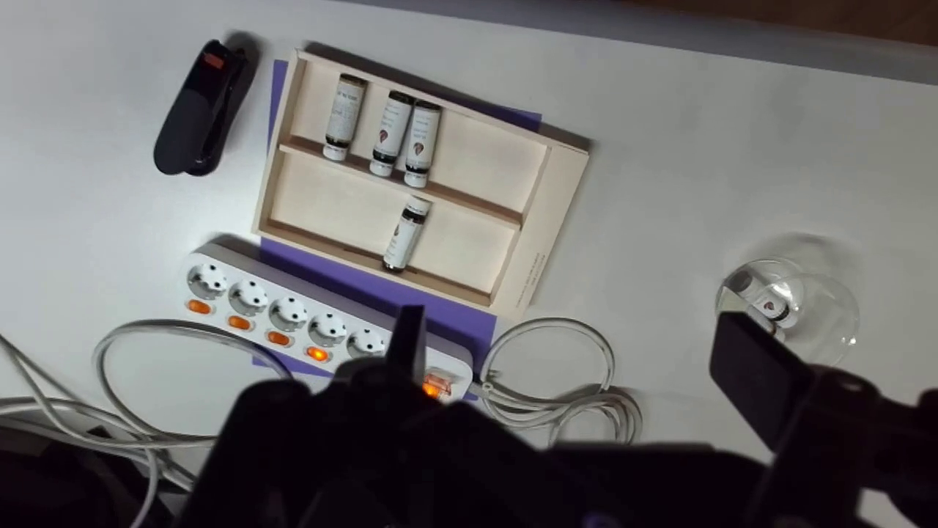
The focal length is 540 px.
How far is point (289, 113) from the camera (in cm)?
52.1
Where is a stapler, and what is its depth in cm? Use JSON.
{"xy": [191, 117], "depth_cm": 48.8}
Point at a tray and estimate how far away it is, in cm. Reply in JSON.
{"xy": [550, 204], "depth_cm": 52.0}
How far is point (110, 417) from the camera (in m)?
0.652
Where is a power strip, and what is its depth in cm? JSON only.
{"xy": [327, 327], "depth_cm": 58.4}
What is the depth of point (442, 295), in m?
0.556
